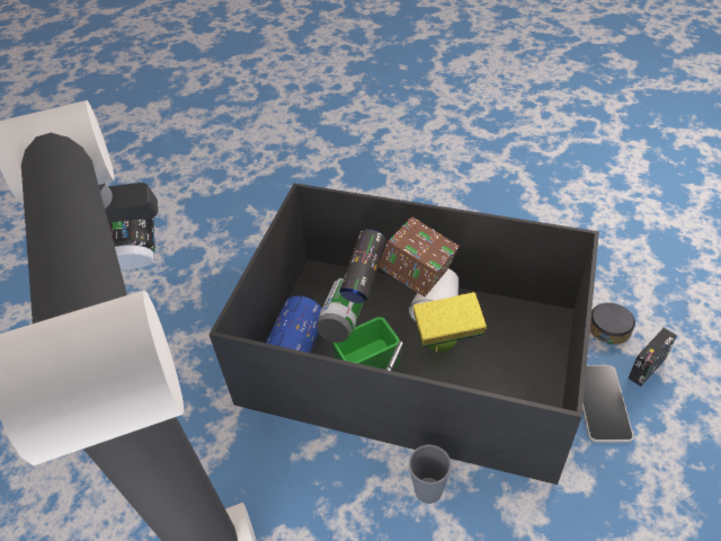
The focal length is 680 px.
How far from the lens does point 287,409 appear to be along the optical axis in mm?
1231

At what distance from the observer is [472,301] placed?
119.8 cm

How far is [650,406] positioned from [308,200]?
2.511ft

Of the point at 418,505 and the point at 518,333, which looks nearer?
the point at 418,505

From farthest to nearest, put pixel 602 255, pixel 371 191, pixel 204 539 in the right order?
pixel 371 191
pixel 602 255
pixel 204 539

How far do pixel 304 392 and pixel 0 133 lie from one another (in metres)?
0.627

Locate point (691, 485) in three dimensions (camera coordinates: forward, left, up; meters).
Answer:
(1.129, -0.553, -0.359)

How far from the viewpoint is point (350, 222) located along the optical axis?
4.597 feet

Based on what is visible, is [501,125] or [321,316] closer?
[321,316]

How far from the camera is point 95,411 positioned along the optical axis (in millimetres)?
469

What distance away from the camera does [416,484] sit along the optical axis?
1083 millimetres

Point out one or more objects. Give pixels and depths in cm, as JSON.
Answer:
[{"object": "box", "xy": [418, 256], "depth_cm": 119.7}, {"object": "can", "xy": [363, 266], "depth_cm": 121.4}, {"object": "sponge", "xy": [448, 319], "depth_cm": 118.1}]

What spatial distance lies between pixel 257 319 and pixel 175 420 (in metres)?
0.703

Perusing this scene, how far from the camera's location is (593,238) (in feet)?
4.079

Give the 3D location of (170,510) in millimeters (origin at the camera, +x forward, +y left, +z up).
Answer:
(651, 183, -231)

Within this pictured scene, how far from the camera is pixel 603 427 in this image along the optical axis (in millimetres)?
1200

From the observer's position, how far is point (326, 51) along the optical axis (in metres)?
2.164

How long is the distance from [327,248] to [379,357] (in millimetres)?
320
